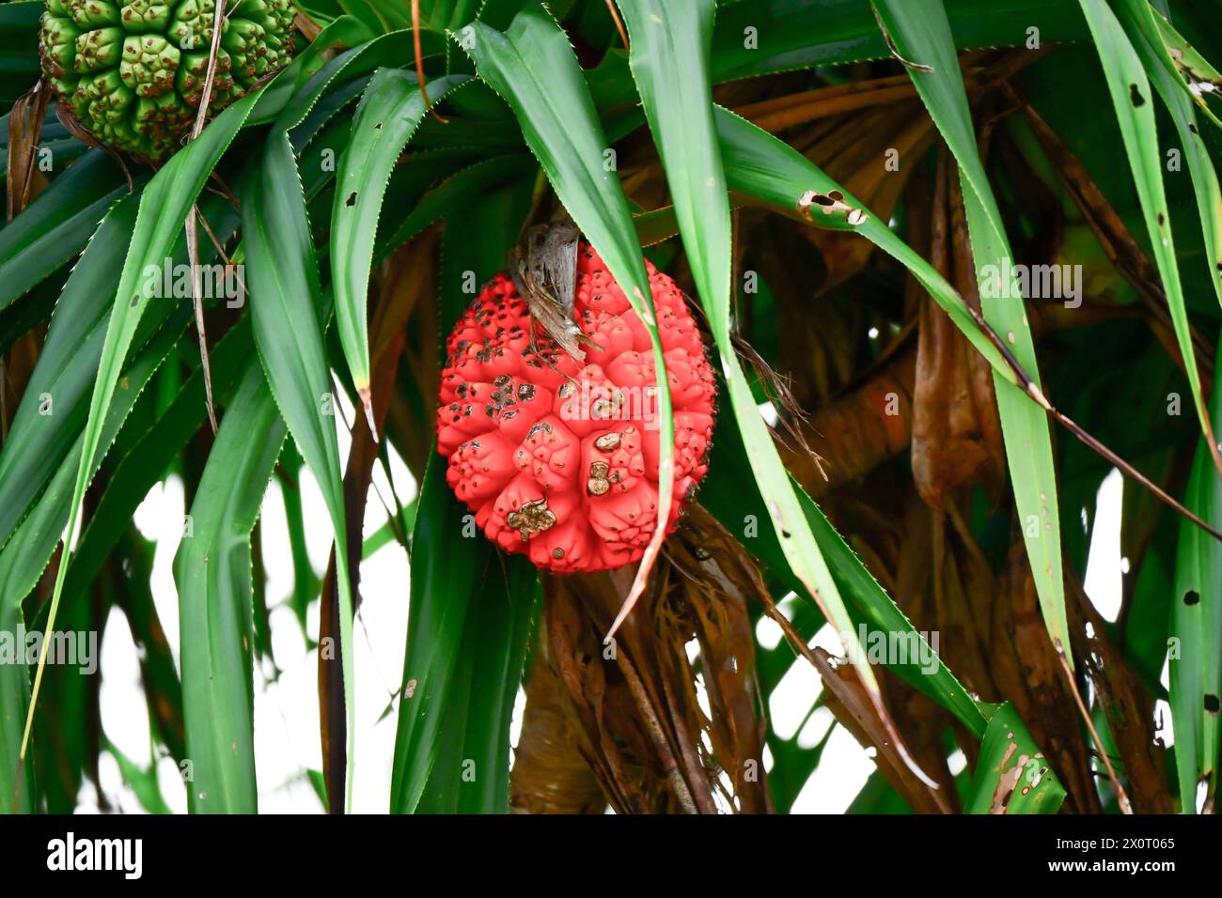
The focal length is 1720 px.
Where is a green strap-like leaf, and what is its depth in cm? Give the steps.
Pixel: (139, 296)
Endpoints: (23, 750), (257, 90)
Size in pixels = √((257 − 23)² + (750 − 90)²) = 700 px
Physical size ≈ 38.8 cm
Depth = focal length × physical size / size in pixels = 1720 × 38.8 / 700 = 95.3 cm
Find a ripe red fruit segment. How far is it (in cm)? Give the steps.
Pixel: (572, 421)
Endpoints: (538, 565), (602, 259)
Size in pixels = √((602 − 538)² + (565 − 259)²) = 313 px
Physical size ≈ 18.3 cm
Depth = focal length × physical size / size in pixels = 1720 × 18.3 / 313 = 100.6 cm
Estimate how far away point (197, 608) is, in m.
0.98
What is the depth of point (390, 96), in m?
1.01
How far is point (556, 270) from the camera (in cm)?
105.0
